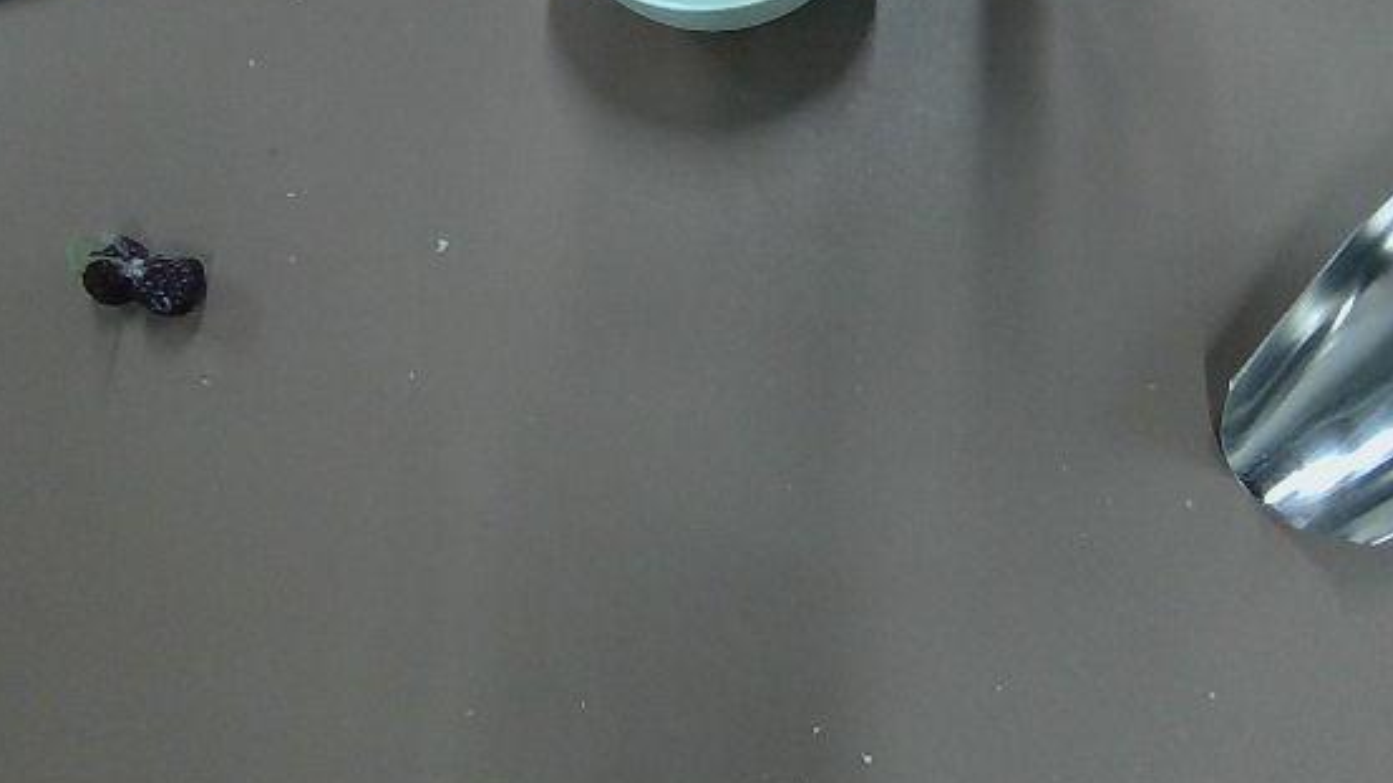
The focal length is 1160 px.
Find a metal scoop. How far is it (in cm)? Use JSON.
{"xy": [1369, 419], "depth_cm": 39.1}
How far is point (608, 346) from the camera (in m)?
0.448
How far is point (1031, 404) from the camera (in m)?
0.426
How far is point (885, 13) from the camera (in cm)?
47.4
